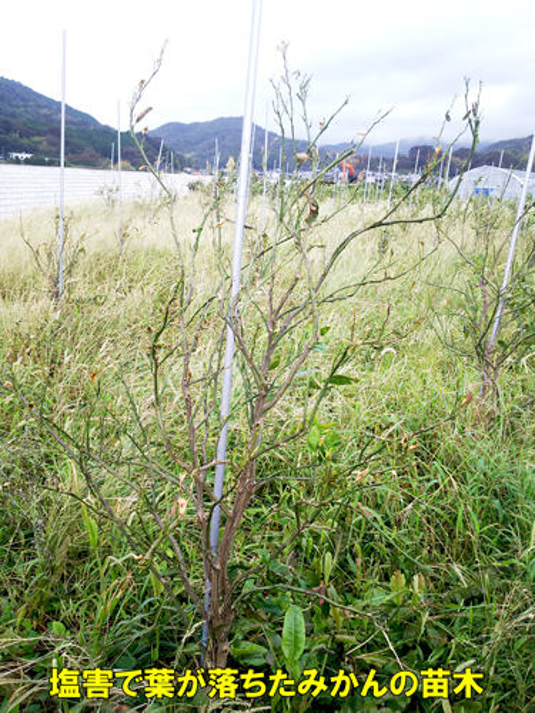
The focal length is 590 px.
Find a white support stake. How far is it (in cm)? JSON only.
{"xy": [63, 161], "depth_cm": 468.9}
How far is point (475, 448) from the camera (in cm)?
300.3
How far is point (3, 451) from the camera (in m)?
2.753
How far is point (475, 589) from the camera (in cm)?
230.7
